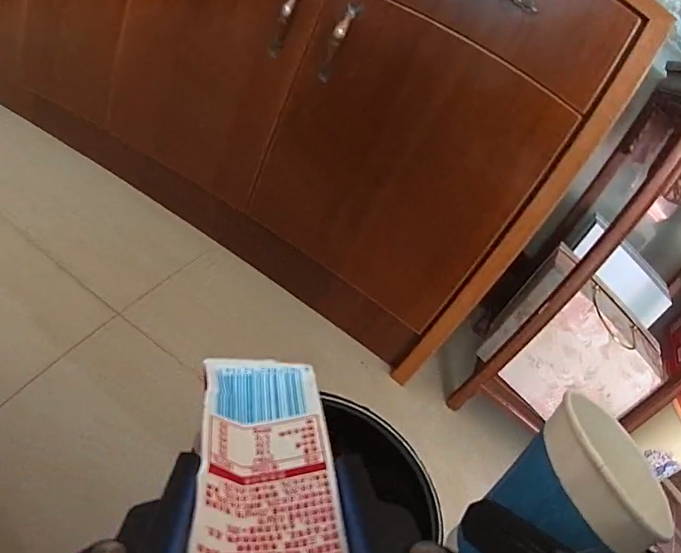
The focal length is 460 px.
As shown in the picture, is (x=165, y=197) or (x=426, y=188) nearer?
(x=426, y=188)

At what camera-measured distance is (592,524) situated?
119 mm

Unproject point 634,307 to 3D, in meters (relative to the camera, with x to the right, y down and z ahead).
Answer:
(0.589, 0.033, 0.776)

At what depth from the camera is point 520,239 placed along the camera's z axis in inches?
24.81

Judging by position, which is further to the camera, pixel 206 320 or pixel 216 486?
pixel 206 320

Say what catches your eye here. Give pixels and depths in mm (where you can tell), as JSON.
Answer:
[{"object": "red-and-white milk carton", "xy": [267, 538], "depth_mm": 82}, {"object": "carved wooden side table", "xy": [592, 263], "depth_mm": 616}, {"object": "black round trash bin", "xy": [383, 478]}, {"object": "long wooden sideboard", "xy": [316, 66], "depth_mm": 642}]

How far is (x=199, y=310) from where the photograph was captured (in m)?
0.758

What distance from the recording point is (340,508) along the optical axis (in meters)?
0.092

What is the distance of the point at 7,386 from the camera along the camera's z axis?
1.643 feet

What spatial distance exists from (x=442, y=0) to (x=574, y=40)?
178 mm

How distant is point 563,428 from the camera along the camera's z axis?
0.471ft

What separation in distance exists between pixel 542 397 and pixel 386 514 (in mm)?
812

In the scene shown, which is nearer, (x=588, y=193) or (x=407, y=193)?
(x=407, y=193)

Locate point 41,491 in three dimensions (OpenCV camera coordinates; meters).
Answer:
(-0.364, 0.257, 0.428)

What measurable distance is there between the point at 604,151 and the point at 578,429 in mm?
865

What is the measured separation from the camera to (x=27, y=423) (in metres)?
0.480

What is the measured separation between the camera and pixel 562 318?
717mm

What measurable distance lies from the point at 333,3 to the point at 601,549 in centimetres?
67.8
